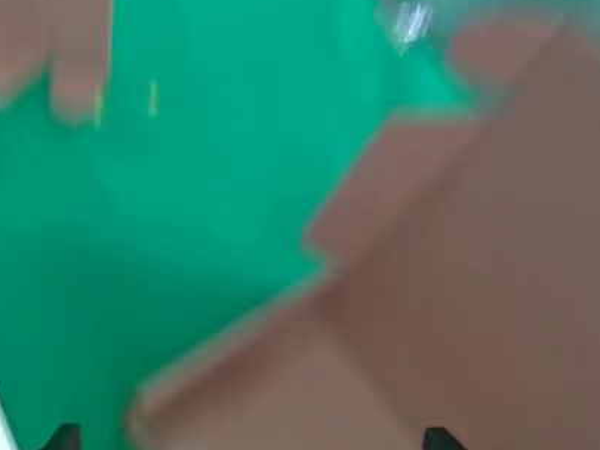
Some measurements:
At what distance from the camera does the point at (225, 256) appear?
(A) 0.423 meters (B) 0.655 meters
A
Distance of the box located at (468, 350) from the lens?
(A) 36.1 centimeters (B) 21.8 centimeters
A
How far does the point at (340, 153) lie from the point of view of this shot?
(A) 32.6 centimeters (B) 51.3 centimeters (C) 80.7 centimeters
B
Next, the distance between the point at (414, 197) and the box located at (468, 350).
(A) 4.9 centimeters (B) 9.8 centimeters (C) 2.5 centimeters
B
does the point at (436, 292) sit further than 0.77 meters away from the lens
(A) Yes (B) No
B
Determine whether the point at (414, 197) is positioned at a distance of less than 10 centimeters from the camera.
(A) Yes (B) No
B
